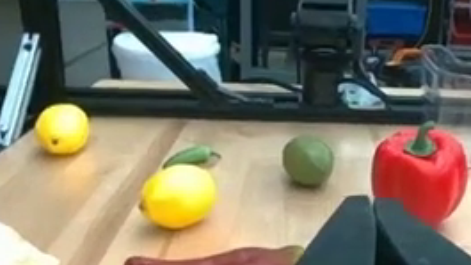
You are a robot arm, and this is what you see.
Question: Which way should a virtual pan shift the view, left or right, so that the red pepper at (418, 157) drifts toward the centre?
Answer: Right.

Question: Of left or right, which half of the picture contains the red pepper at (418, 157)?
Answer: Right.

